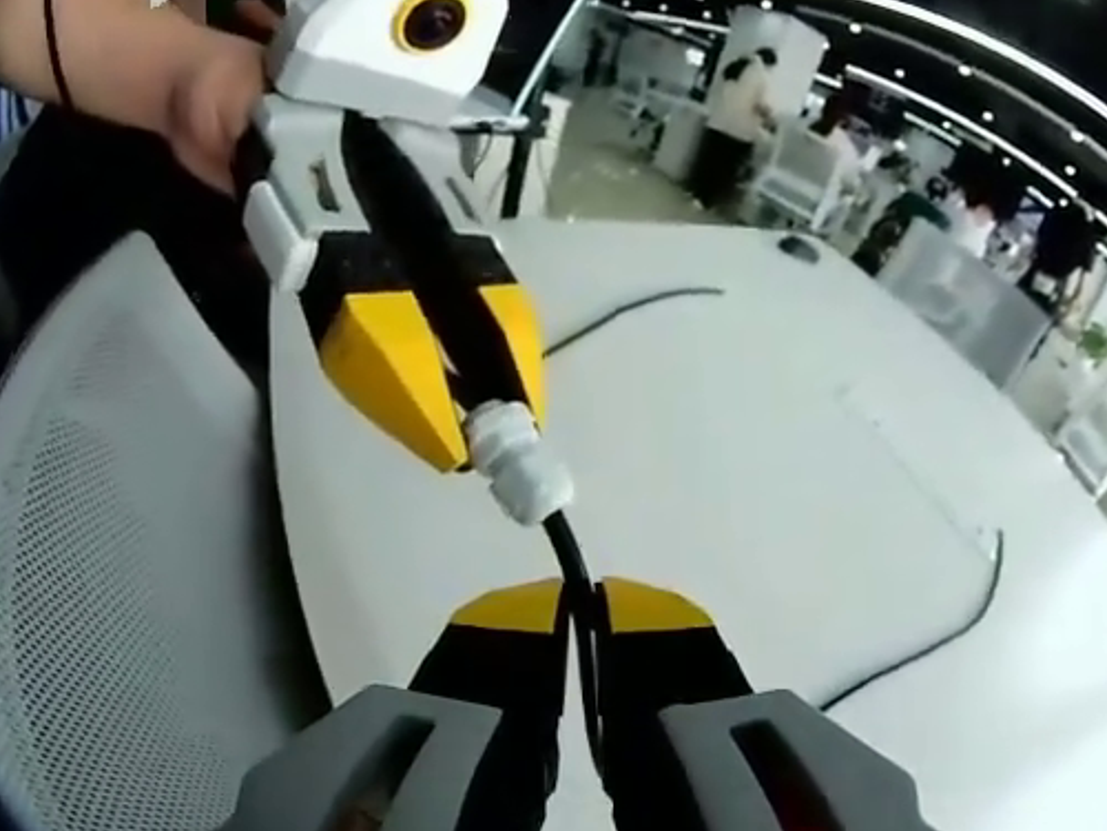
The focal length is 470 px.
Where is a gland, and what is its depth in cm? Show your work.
Position in the image: (519, 464)
Endpoints: (479, 406), (551, 513)
Size in the image = √((551 − 479)² + (513 − 406)²) = 129 px
Real size ≈ 3.2 cm
Distance = focal length × real size ÷ size in the image = 470 × 3.2 ÷ 129 = 11.7 cm
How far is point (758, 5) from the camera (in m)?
3.694
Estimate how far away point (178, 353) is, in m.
0.230
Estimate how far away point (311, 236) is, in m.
0.107
